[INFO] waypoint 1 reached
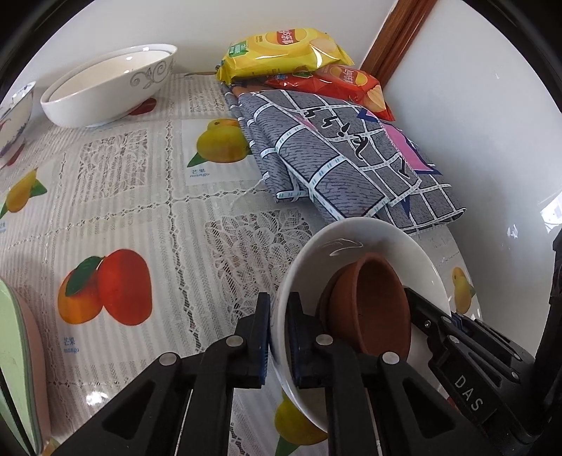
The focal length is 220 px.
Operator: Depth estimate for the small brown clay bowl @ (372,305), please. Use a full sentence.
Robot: The small brown clay bowl @ (372,305) lies at roughly 12.4 centimeters from the camera.
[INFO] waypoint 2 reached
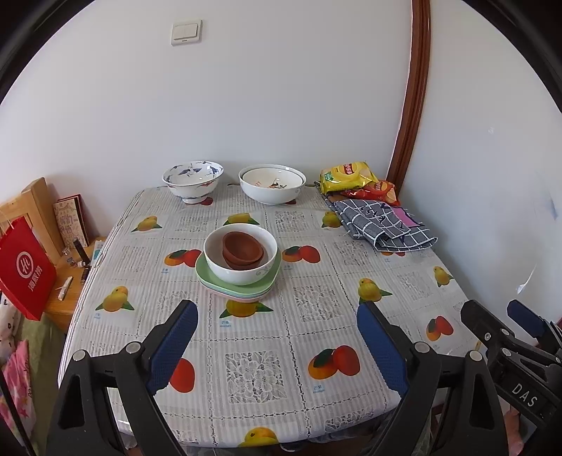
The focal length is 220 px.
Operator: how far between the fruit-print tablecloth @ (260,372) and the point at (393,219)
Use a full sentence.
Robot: The point at (393,219) lies at a distance from the fruit-print tablecloth @ (260,372) of about 52.1 centimeters.
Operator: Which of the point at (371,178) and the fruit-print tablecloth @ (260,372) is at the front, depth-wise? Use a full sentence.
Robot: Of the fruit-print tablecloth @ (260,372) and the point at (371,178), the one nearer the lens is the fruit-print tablecloth @ (260,372).
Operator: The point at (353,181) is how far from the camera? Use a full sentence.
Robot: In camera coordinates, the point at (353,181) has a depth of 62.0 centimeters.
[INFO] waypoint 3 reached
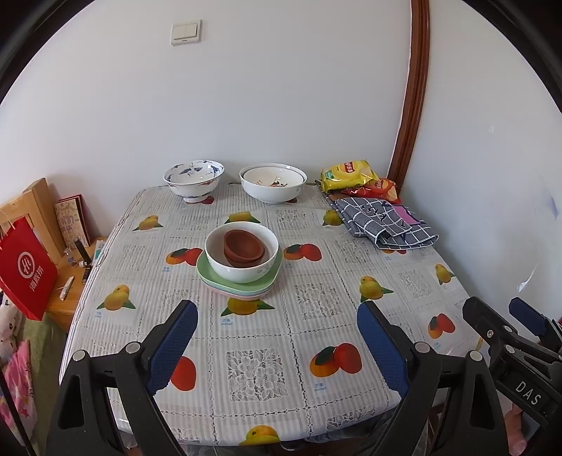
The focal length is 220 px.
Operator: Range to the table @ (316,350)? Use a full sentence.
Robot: The camera sees the table @ (316,350) at a depth of 29.2 centimeters.
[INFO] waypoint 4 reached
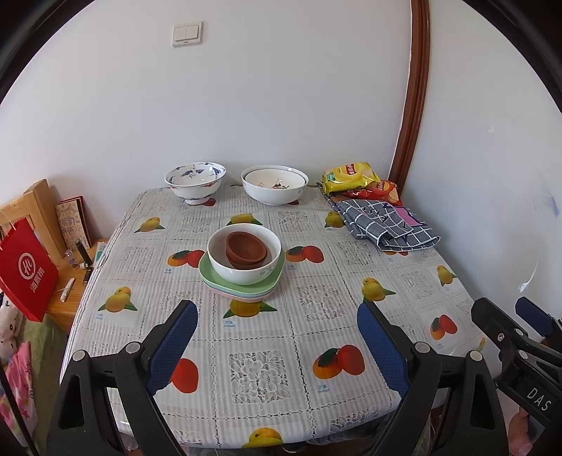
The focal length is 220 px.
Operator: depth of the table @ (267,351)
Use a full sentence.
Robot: The distance from the camera to the table @ (267,351) is 28.6 centimeters.
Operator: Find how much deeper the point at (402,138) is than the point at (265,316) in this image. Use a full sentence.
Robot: The extra depth of the point at (402,138) over the point at (265,316) is 34.4 centimeters.
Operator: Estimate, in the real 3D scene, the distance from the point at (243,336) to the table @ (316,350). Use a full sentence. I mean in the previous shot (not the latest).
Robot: distance from the point at (243,336) to the table @ (316,350) is roughly 11.0 centimeters
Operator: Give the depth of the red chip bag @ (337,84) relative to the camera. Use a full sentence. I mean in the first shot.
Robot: Along the camera's viewing axis, the red chip bag @ (337,84) is 24.5 centimeters out.
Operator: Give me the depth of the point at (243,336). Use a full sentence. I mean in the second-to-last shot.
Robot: The distance from the camera to the point at (243,336) is 30.0 centimeters.
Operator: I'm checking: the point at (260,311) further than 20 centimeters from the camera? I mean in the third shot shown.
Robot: yes
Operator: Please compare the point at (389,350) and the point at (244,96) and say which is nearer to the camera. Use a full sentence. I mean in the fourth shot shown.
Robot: Between the point at (389,350) and the point at (244,96), the one closer to the camera is the point at (389,350).
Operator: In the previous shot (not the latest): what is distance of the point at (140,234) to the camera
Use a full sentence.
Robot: The depth of the point at (140,234) is 45.2 centimeters.
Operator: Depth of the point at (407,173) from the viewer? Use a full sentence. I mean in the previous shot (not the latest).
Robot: The range from the camera to the point at (407,173) is 73.0 centimeters.
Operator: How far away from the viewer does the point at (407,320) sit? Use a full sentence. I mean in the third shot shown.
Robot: The image puts the point at (407,320) at a depth of 33.6 centimeters.
